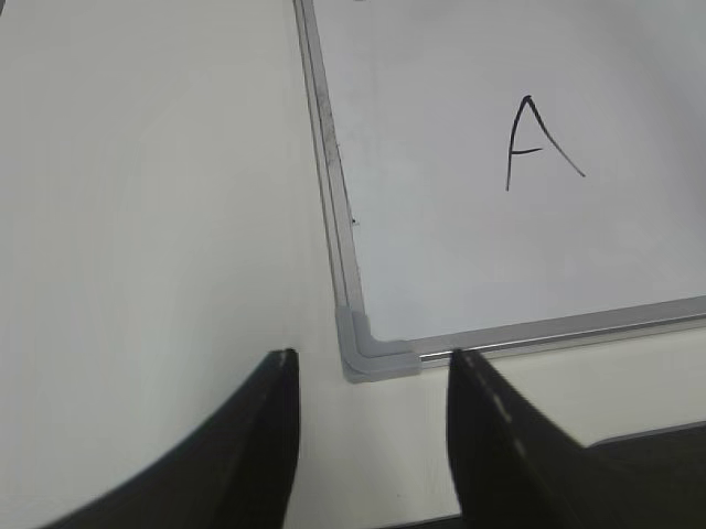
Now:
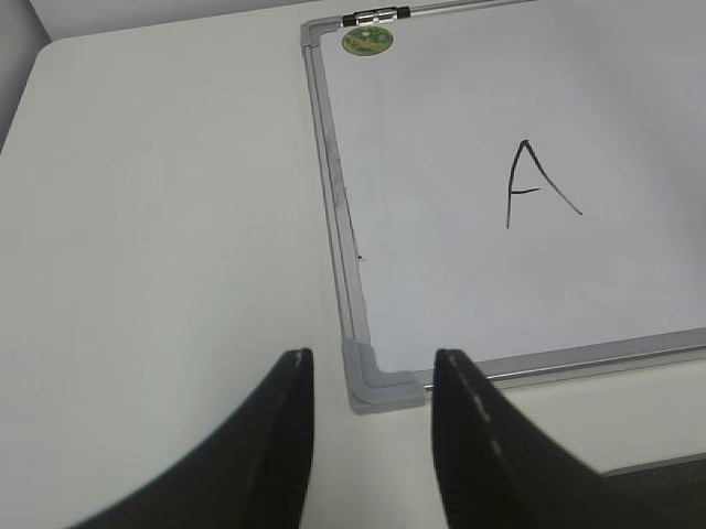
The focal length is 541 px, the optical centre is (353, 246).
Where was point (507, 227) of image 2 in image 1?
[507, 189]
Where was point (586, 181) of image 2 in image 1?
[589, 141]
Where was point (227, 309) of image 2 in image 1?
[216, 274]
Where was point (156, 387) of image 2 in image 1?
[143, 355]
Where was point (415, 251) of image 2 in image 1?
[411, 215]
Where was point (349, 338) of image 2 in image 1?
[342, 306]
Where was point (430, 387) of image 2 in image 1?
[426, 358]
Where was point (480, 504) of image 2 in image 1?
on the gripper
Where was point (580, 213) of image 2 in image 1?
[584, 175]
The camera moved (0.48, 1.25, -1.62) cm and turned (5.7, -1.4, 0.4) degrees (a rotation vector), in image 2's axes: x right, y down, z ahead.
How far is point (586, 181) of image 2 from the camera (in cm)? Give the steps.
Match in image 1: (589, 141)
Lens distortion: small
Corrected for the turn = (589, 141) rotated by (-5.7, 1.4, -0.4) degrees = (601, 193)
Shift in x = 601 - 586 = 15 px
Pixels from centre = 601 - 353 = 248 px
Depth = (focal length * move right - pixels from centre * move ahead) / shift = (541 * 0.48 - 248 * (-1.62)) / 15 = (259.68 - (-401.76)) / 15 = 661.44 / 15 = 44.1 cm
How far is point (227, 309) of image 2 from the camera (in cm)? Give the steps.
Match in image 1: (216, 274)
Lens distortion: small
Corrected for the turn = (216, 274) rotated by (-5.7, 1.4, -0.4) degrees = (229, 329)
Shift in y = 329 - 309 = 20 px
Pixels from centre = 329 - 246 = 83 px
Depth = (focal length * move down - pixels from centre * move ahead) / shift = (541 * 1.25 - 83 * (-1.62)) / 20 = (676.25 - (-134.46)) / 20 = 810.71 / 20 = 40.5 cm
